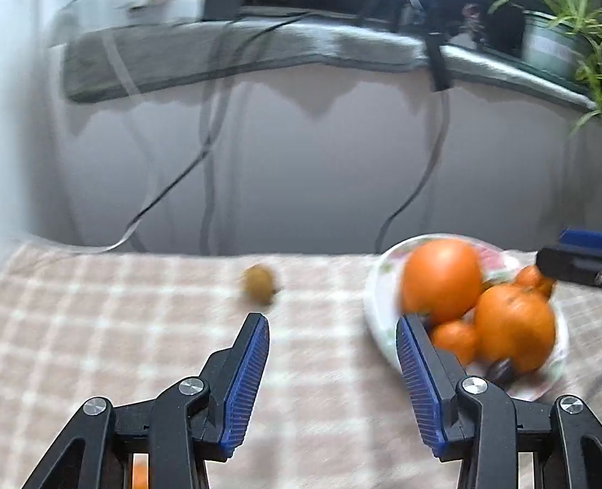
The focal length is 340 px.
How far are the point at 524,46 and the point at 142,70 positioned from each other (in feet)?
1.98

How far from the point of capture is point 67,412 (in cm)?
17.3

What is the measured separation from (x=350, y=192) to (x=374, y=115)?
0.11 meters

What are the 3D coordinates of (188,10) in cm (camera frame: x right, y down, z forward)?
(-13.0, -25.2, 29.0)

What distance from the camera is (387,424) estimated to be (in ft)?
0.65

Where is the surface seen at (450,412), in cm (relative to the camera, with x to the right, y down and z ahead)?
(3.3, 3.9, 6.5)

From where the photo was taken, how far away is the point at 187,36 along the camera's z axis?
11.81 inches

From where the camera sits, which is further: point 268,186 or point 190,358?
point 268,186

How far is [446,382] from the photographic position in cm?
7.5

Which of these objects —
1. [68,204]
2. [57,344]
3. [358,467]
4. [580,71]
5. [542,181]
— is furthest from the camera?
[542,181]

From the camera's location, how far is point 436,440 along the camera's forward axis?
0.06 metres

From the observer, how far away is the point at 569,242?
0.583ft

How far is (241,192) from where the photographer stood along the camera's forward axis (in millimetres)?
440

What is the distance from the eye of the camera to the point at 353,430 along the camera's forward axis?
194mm

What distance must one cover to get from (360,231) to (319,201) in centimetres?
8.2

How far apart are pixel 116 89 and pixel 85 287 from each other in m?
0.22

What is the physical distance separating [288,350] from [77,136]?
37.8 centimetres

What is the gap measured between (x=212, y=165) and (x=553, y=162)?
53.3 cm

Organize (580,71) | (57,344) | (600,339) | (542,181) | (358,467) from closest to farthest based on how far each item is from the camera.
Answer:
(358,467)
(57,344)
(600,339)
(580,71)
(542,181)

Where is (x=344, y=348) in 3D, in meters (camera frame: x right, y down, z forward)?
(0.032, 0.078, 0.245)

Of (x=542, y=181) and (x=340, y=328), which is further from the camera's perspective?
(x=542, y=181)

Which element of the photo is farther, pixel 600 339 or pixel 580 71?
pixel 580 71

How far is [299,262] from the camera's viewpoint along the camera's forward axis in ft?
1.03
